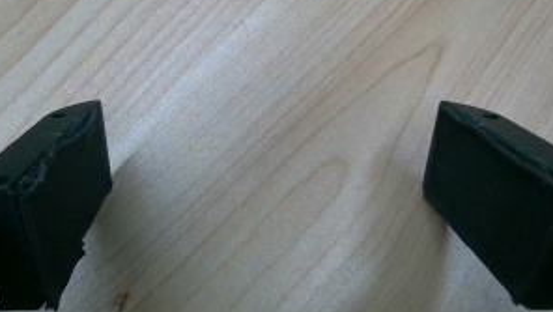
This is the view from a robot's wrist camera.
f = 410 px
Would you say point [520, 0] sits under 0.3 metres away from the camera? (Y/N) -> Y
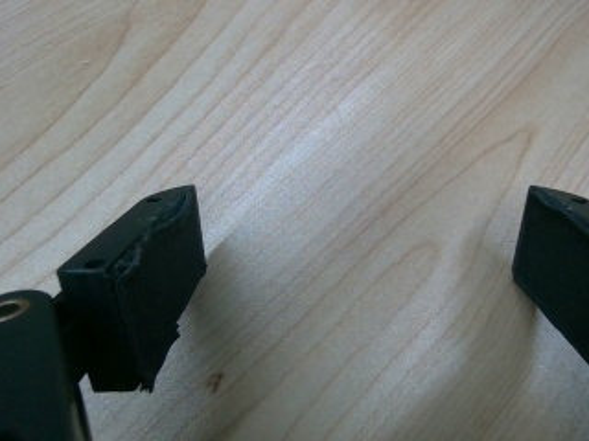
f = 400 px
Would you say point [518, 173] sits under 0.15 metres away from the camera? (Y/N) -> Y
